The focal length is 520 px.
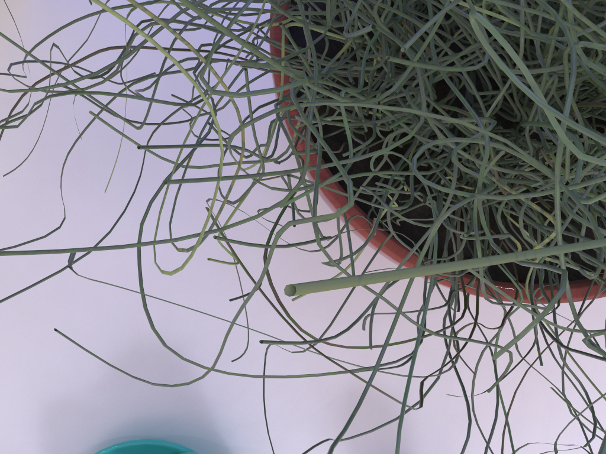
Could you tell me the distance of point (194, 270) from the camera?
0.33 metres

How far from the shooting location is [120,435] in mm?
331

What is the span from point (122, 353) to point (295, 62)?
0.22 metres

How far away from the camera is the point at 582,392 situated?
332 millimetres

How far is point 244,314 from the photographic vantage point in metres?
0.33

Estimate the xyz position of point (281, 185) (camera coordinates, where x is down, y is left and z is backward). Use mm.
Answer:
(-26, 13, -332)

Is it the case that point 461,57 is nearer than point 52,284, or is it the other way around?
point 461,57

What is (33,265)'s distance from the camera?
332 millimetres

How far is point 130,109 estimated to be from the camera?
33 centimetres

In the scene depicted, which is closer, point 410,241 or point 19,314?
point 410,241

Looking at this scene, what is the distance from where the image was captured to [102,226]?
0.33 meters

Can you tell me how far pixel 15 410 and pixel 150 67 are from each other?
23 centimetres

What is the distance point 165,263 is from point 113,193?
6 cm

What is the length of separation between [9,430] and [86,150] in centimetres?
18

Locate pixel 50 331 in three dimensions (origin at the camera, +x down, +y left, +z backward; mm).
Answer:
(66, 160, -332)

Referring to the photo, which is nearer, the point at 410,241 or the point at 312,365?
the point at 410,241

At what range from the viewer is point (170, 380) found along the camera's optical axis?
332 mm

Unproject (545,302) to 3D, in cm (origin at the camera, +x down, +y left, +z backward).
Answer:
(3, -10, -22)

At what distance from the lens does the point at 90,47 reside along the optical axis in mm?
331

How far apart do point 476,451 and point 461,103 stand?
0.22 meters

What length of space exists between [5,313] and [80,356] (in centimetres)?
6
